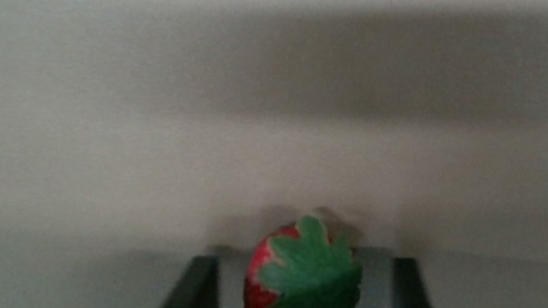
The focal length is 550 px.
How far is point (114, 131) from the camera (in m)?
0.151
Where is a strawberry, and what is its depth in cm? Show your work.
Position in the image: (302, 274)
Edges: (248, 263), (358, 300)
Apparent size = √((358 − 248)² + (300 − 263)²) = 116 px
Physical size ≈ 3.0 cm
Depth = focal length × physical size ÷ apparent size = 550 × 3.0 ÷ 116 = 14.2 cm
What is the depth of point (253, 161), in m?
0.151
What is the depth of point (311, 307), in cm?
13.7
